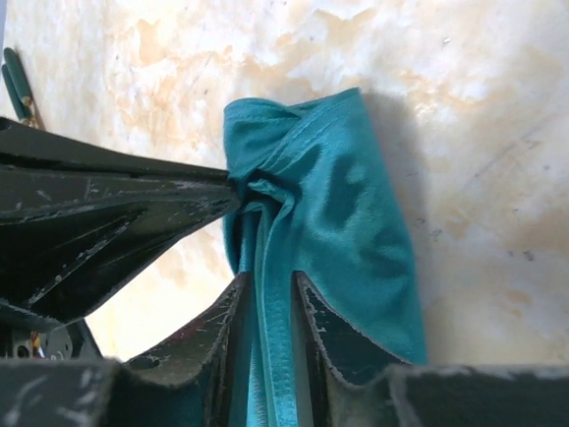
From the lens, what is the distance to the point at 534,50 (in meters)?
0.118

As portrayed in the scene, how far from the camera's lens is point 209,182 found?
0.498ft

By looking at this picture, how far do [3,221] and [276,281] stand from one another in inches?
3.85

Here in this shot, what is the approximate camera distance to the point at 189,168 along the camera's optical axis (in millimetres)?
150

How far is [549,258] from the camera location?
11.8cm

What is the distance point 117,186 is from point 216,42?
0.117 m

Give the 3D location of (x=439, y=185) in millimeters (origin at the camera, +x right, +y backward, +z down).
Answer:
(51, -139, -9)

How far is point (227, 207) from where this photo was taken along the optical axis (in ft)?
0.522

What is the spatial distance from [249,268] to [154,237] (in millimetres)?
41

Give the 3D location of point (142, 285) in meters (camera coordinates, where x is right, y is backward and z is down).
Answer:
(-0.097, -0.288, 0.049)

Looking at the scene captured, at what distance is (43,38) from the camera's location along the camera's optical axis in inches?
15.56

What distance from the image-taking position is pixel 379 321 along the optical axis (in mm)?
147

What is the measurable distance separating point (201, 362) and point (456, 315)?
0.096 meters

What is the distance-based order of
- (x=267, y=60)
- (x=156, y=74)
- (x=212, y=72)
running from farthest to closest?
(x=156, y=74)
(x=212, y=72)
(x=267, y=60)

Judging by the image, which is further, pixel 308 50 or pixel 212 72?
pixel 212 72

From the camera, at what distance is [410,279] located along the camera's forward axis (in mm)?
142

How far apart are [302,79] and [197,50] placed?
0.080m

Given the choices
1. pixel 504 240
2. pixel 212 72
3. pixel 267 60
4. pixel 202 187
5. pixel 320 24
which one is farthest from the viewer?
pixel 212 72

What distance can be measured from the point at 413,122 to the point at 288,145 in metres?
0.043

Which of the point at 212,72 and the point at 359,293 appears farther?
the point at 212,72

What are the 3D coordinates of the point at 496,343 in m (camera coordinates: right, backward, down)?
(0.065, -0.129, 0.040)

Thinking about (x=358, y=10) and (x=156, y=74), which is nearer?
(x=358, y=10)

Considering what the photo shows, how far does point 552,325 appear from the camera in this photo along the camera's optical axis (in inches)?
4.65
